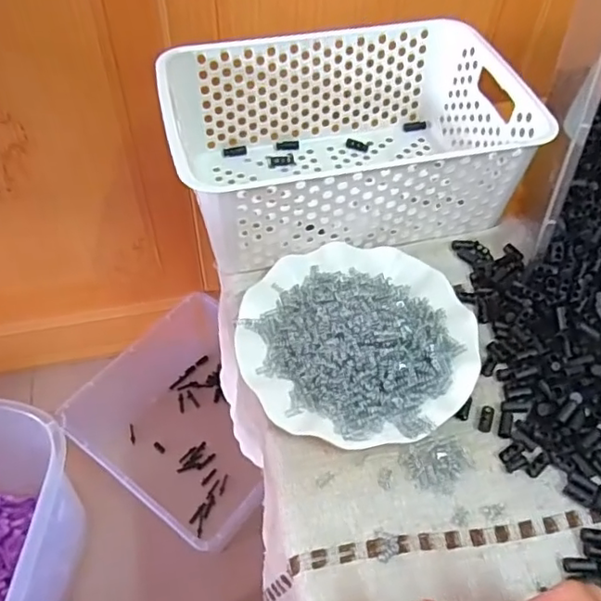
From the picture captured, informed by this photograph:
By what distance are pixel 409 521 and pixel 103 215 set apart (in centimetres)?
58.7

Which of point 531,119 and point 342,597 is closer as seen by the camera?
point 342,597

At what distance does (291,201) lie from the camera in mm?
453

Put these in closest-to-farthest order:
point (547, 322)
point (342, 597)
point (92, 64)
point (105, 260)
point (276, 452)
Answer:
point (342, 597) < point (276, 452) < point (547, 322) < point (92, 64) < point (105, 260)

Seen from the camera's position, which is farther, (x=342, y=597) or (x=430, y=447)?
(x=430, y=447)

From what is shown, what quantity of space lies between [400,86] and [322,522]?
17.62 inches

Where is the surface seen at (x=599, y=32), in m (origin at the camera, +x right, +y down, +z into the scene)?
(0.387, -0.346, 0.763)

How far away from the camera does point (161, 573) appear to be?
2.627 feet

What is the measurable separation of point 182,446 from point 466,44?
0.698m

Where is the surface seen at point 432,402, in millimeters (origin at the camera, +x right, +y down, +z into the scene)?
(95, 74, 424)

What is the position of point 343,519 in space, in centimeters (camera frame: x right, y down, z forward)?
(2.9, 14.5, 39.1)

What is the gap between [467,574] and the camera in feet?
1.222

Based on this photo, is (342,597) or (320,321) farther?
(320,321)

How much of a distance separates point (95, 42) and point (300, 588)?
21.82 inches

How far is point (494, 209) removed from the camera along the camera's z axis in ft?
1.742

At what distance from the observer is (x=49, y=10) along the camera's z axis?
58.9 centimetres

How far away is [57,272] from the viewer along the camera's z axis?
0.849 metres

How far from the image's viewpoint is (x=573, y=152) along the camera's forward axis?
1.399 feet

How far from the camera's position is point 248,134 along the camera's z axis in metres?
0.614

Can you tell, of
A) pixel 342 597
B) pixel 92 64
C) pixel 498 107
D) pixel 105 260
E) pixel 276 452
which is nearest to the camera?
pixel 342 597

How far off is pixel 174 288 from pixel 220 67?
0.448 metres

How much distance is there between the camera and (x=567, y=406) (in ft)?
1.408

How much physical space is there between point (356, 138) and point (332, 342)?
29.2cm
